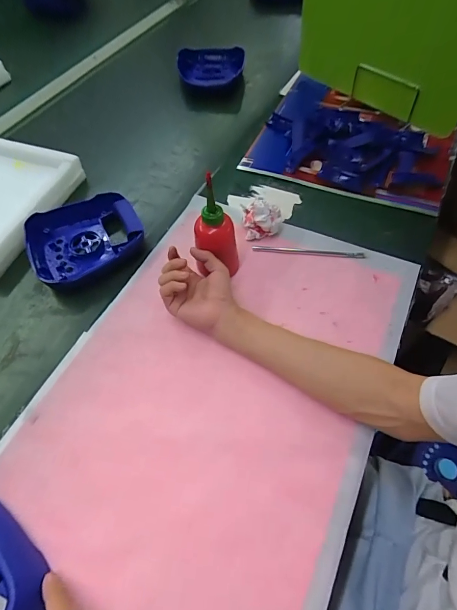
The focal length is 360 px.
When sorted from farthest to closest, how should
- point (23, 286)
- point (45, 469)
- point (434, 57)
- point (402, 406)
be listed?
point (434, 57) > point (23, 286) > point (45, 469) > point (402, 406)

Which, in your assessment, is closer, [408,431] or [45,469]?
[408,431]

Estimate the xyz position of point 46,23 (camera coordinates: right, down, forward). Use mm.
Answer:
(-622, -961, 1247)

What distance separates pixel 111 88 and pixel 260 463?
101.3 cm

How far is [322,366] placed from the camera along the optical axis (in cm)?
43.3

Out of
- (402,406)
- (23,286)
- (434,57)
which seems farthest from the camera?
(434,57)

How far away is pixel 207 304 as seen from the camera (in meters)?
0.493

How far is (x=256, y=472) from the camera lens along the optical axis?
43.5 centimetres

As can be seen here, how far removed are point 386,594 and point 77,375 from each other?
18.06 inches

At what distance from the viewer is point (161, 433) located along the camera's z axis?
45.7 cm

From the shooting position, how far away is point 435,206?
0.648 metres

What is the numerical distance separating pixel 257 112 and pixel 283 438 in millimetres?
824

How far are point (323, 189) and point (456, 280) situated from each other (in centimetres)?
61.0

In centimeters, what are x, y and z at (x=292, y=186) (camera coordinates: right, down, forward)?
(12.3, -22.5, 69.6)

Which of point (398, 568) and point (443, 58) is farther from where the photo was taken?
point (443, 58)

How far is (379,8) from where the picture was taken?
492 millimetres

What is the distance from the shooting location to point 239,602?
14.27 inches

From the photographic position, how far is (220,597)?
14.38 inches

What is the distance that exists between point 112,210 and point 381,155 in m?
0.511

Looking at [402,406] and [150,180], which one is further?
[150,180]

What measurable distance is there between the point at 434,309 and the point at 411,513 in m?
0.678

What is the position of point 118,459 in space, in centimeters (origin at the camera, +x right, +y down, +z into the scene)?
(-13.2, 18.6, 44.0)

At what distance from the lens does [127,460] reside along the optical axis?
44.1 cm
